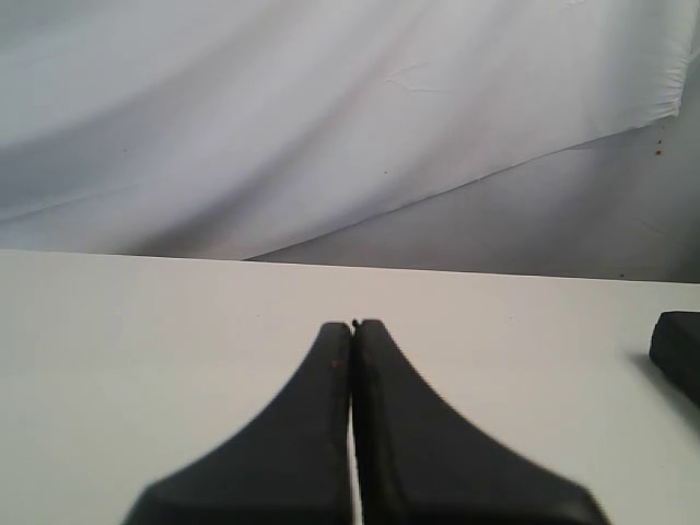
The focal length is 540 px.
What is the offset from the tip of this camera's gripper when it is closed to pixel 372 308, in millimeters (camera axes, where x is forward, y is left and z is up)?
(495, -26, -49)

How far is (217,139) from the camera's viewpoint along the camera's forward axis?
0.892 meters

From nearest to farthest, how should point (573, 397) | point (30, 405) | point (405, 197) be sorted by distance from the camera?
point (30, 405) → point (573, 397) → point (405, 197)

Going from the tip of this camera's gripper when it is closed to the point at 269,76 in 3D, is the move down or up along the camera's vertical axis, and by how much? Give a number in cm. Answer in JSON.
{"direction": "up", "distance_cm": 29.2}

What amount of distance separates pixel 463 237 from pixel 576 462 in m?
0.628

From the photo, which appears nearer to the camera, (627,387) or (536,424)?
(536,424)

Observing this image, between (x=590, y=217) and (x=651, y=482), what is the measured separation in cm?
69.3

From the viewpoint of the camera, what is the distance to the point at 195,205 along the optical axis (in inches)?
36.68

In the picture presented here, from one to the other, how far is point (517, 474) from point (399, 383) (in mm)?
29

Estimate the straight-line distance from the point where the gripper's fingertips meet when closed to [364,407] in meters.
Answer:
0.027

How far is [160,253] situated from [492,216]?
0.610 meters

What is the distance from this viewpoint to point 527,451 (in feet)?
1.397

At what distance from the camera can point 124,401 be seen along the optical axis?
17.24 inches

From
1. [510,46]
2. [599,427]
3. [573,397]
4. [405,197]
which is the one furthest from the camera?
[405,197]

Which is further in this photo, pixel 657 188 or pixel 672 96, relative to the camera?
pixel 657 188

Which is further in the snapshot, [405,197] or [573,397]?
[405,197]

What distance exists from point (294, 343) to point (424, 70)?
1.809 feet

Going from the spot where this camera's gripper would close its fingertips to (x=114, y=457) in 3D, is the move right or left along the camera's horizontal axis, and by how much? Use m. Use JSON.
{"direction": "left", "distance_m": 0.167}

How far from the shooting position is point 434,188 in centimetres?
97.4

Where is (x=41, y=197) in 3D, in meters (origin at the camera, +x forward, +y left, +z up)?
(0.909, 0.513, 0.068)

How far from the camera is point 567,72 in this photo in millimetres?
909

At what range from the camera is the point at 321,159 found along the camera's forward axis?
0.926 m

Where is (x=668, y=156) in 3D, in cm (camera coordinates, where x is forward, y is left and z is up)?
(97.0, -57.2, 14.5)

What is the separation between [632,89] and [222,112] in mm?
687

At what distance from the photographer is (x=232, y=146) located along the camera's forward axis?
35.40 inches

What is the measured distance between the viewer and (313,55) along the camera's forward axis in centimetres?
86.1

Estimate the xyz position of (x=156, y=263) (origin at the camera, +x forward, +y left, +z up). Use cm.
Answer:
(67.8, 24.0, -3.1)
